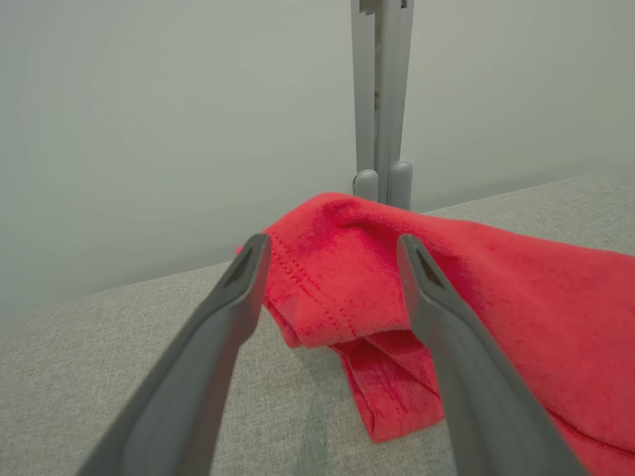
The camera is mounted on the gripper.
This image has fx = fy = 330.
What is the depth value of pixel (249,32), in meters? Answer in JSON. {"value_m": 0.355}
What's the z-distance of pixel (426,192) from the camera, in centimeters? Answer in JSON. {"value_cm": 54.8}
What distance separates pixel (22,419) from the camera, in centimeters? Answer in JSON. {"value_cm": 17.9}
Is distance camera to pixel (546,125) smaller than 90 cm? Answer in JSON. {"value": true}
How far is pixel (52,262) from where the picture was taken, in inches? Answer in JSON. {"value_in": 19.7}
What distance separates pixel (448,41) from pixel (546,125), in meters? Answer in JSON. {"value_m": 0.264}
